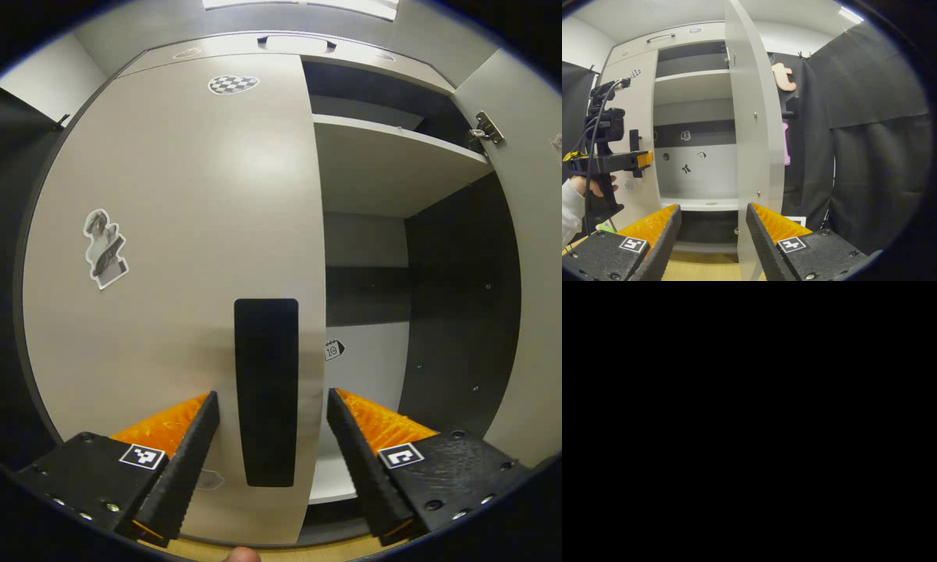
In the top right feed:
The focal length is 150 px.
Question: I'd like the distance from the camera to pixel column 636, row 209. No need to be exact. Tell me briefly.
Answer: The depth is 311 millimetres.

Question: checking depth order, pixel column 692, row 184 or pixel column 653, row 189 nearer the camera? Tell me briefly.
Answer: Pixel column 653, row 189, it seems.

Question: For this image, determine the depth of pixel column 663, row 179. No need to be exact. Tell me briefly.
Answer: It's 626 millimetres away.

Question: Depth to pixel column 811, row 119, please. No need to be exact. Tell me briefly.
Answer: Maybe 1005 millimetres.

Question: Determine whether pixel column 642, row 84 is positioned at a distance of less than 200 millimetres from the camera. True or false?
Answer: false

